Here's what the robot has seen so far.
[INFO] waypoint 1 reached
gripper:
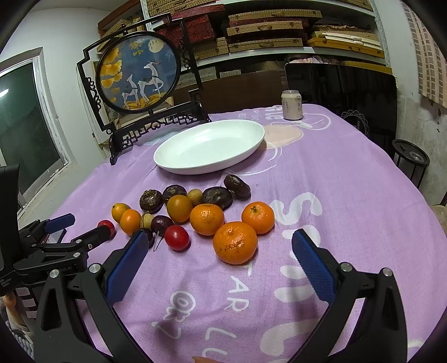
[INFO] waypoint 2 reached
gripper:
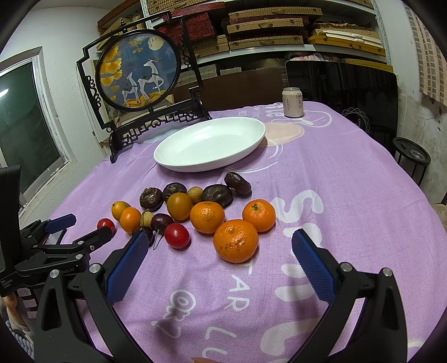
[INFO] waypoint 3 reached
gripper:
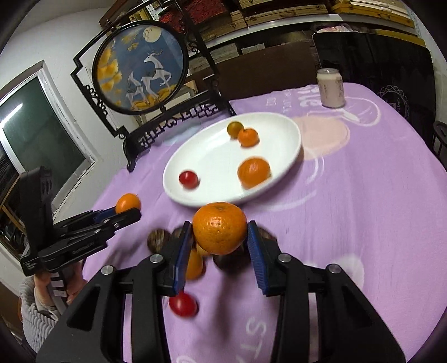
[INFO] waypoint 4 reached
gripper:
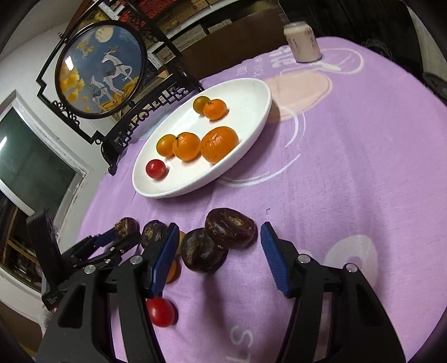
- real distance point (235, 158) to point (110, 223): 29 centimetres
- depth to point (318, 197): 12 centimetres
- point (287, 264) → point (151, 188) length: 22 centimetres
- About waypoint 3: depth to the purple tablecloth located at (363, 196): 15 centimetres
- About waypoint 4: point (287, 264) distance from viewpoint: 7 centimetres
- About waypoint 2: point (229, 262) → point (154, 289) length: 9 centimetres
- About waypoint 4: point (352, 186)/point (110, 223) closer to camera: Point (352, 186)
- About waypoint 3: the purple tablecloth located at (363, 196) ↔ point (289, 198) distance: 10 centimetres
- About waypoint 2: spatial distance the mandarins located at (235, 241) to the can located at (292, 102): 45 centimetres
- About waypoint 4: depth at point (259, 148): 19 centimetres
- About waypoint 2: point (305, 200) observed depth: 20 centimetres
